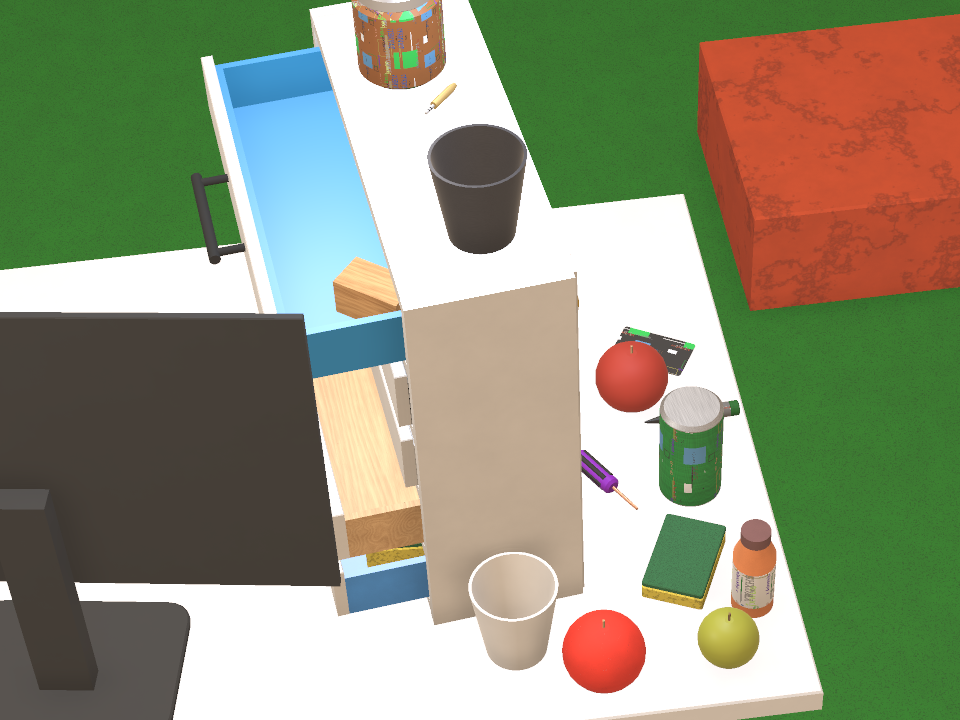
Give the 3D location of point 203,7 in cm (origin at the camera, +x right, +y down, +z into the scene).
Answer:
(-54.7, -69.7, 444.8)

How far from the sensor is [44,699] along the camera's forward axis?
2.227 m

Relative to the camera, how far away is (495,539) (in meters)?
2.214

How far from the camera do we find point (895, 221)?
3.646m

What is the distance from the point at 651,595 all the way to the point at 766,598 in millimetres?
118

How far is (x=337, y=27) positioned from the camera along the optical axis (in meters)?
2.281

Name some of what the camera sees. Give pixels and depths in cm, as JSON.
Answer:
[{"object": "screwdriver", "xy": [601, 475], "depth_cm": 239.2}, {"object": "cup", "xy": [479, 185], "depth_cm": 195.5}]

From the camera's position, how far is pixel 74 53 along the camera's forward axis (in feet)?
14.302

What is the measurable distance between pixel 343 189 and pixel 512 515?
0.362 metres

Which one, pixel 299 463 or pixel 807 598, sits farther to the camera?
pixel 807 598

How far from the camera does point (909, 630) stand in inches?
128.41

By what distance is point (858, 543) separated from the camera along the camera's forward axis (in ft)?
11.101

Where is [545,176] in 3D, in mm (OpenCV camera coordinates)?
(117, -329, 4028)

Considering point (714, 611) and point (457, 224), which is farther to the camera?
point (714, 611)

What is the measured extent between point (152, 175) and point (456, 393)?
6.996 feet

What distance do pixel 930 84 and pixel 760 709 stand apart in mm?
1879

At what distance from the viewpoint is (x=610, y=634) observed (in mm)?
2170
